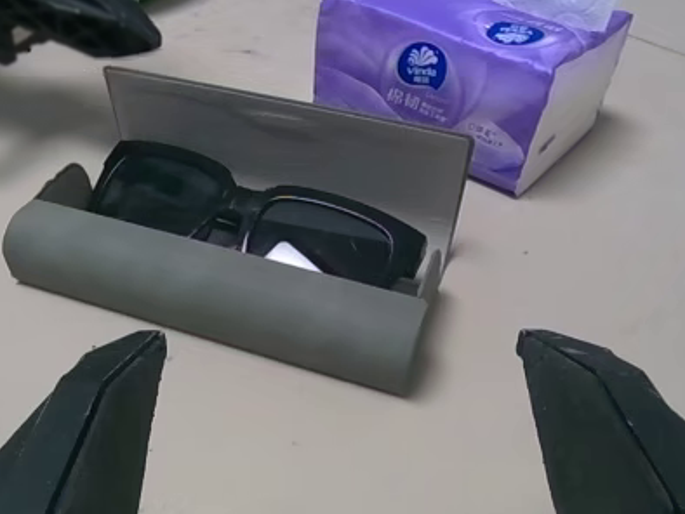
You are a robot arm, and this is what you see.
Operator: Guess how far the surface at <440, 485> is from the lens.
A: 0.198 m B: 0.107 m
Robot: A
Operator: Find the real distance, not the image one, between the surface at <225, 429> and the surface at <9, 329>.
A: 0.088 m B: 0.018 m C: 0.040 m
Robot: A
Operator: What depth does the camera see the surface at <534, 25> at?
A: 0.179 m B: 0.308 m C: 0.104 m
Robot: B
